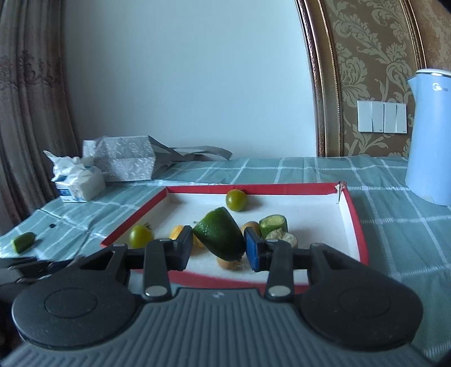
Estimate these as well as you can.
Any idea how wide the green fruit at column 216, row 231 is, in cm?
2.3 cm.

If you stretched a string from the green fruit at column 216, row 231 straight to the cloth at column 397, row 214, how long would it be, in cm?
29.5 cm.

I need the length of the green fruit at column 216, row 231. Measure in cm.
3.4 cm.

